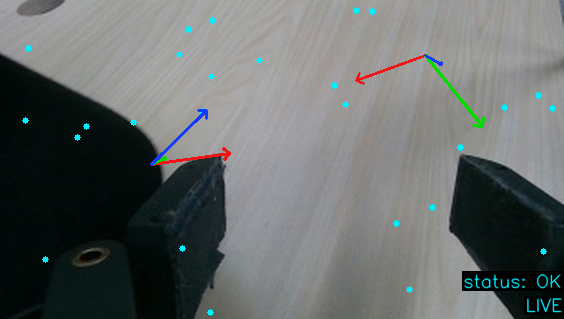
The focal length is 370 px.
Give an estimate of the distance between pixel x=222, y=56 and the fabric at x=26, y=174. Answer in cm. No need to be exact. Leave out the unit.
23
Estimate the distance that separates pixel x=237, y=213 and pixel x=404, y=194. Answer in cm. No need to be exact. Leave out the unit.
10
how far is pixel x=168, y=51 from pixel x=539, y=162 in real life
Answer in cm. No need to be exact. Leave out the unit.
30
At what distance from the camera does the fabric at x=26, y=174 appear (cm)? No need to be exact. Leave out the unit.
12
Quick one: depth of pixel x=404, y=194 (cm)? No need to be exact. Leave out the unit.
21
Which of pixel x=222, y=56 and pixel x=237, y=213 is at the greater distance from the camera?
pixel x=222, y=56
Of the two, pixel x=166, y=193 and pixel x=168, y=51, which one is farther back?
pixel x=168, y=51
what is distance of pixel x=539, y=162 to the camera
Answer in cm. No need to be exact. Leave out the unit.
21
